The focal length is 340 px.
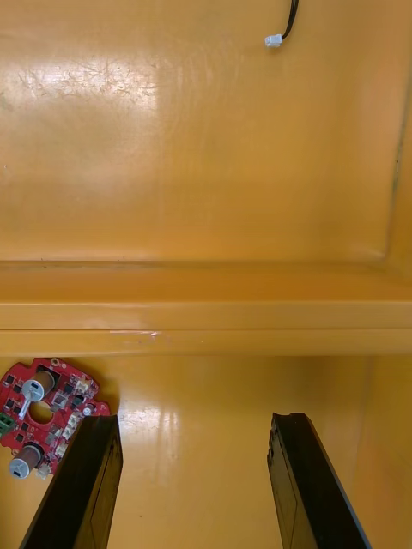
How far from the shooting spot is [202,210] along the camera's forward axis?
0.219 meters

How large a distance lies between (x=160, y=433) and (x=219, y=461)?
0.177 feet

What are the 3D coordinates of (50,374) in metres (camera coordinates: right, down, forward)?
(-0.104, 0.076, 0.235)

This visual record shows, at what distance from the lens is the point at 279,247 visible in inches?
8.92

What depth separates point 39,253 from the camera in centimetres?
22.3

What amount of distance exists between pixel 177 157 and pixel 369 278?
0.460ft

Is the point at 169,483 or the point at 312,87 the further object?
the point at 169,483

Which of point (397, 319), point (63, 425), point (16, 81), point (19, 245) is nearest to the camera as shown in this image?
point (397, 319)

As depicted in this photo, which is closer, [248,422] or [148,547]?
[248,422]

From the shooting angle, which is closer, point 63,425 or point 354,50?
point 354,50

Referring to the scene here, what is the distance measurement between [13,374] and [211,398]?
14.6 cm

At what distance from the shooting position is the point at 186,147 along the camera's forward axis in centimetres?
21.0

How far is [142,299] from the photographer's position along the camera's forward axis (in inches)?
6.70

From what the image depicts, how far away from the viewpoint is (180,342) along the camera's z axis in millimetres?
173

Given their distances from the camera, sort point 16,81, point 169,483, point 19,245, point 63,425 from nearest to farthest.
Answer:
point 16,81
point 19,245
point 63,425
point 169,483

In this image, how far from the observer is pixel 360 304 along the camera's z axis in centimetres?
17.0

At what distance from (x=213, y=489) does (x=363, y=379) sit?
151 mm

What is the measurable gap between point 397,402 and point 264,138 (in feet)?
0.633

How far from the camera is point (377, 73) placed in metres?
0.202

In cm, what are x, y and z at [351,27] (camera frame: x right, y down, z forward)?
(9.0, -14.0, 19.5)

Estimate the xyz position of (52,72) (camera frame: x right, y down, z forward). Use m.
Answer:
(-0.085, -0.114, 0.197)

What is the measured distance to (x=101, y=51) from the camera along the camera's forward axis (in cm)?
19.5

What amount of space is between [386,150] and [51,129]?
210 millimetres
